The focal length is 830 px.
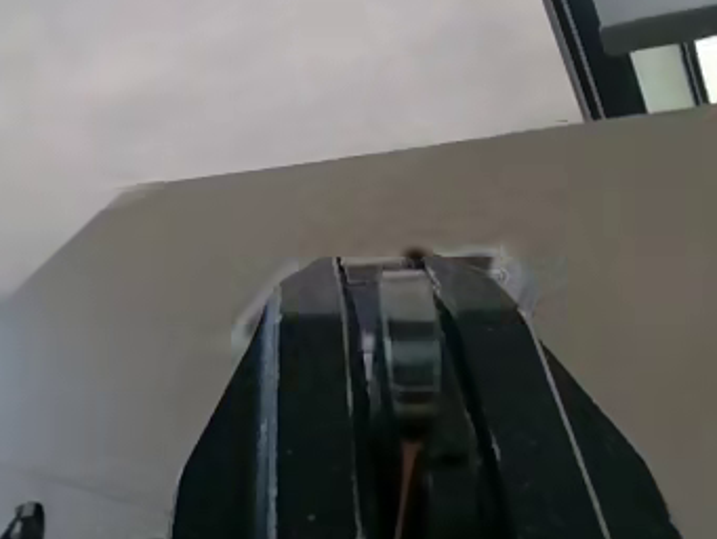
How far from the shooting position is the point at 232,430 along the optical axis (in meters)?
0.07

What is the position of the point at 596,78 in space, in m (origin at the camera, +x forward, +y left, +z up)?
(0.801, -0.227, 0.183)

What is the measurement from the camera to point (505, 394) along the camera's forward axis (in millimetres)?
70

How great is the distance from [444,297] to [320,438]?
0.92 inches

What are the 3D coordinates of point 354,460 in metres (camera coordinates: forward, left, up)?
(0.064, 0.000, -0.014)

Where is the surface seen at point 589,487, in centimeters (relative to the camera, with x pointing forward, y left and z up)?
(6.4, -1.7, -1.6)

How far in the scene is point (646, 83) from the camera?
81.0cm

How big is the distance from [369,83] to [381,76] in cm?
1.9

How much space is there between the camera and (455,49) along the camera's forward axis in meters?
0.88

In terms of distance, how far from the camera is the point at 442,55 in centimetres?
89.0

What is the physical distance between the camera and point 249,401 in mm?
73

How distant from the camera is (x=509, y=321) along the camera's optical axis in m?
0.08

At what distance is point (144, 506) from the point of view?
0.50m

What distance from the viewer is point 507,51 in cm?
85.7
